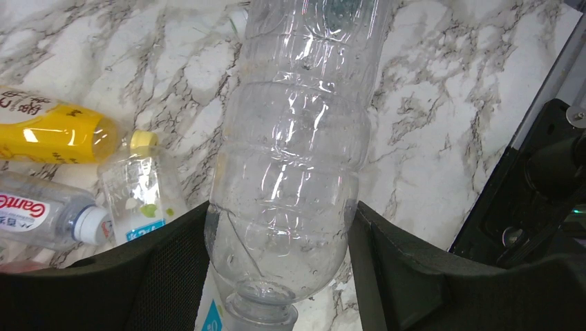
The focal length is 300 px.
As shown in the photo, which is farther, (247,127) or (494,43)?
(494,43)

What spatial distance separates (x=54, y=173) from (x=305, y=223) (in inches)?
12.36

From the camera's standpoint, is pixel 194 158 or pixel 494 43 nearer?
pixel 194 158

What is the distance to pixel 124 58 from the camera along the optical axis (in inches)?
13.24

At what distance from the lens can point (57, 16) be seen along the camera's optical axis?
34.2 cm

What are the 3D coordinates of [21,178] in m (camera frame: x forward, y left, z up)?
(0.257, 0.237, -0.008)

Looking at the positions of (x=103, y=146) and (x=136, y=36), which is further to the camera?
(x=136, y=36)

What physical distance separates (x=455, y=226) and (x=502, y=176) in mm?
85

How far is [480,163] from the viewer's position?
0.343 meters

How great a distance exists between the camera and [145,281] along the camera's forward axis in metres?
0.074

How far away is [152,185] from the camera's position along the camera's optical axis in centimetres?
24.8

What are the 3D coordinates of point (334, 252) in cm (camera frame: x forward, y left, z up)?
(11.5, -1.5, -3.2)

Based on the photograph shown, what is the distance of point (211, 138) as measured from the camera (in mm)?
323

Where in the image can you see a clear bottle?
[294, 131]

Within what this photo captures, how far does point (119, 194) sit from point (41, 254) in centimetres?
12.1

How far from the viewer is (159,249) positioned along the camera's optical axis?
0.277ft

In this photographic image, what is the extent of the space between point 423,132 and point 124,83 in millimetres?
343

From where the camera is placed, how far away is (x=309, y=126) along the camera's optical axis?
0.351 feet
